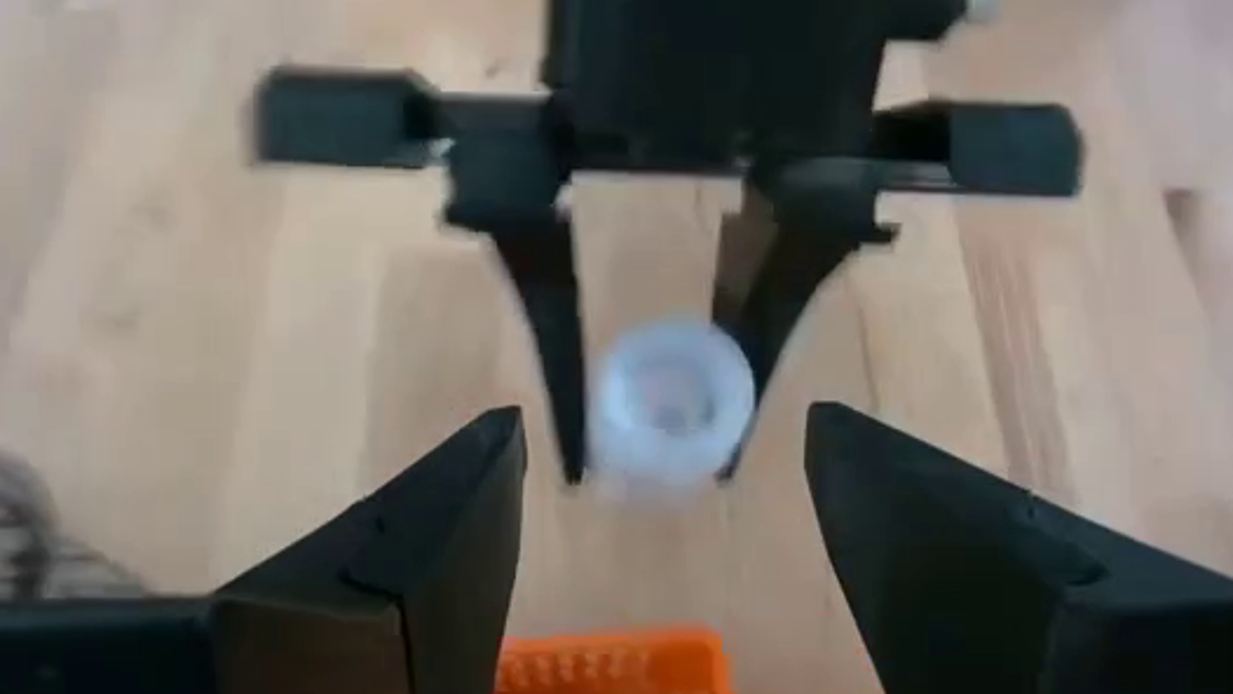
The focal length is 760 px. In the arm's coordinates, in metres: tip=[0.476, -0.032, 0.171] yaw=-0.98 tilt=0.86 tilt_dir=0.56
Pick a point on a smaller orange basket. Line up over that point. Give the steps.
Smaller orange basket: at (641, 671)
Spot straight below the gripper: (613, 594)
Gap right in the image ≈ 0.006 m
Gap up in the image ≈ -0.026 m
Image right, in the arm's axes = (cos(yaw), sin(yaw)) = (cos(-0.98), sin(-0.98)) = (0.557, -0.830)
Image up, in the arm's axes = (-sin(yaw), cos(yaw)) = (0.830, 0.557)
Move = gap right × image right + gap up × image up = 0.006 × (0.557, -0.830) + (-0.026) × (0.830, 0.557) = (-0.018, -0.019) m
Goal = tip + move = (0.476, -0.032) + (-0.018, -0.019) = (0.458, -0.051) m
Distance to move = √((-0.018)² + (-0.019)²) = 0.026 m
Lined up to begin with (within 0.02 m)? 0.026 ≥ 0.02, so no
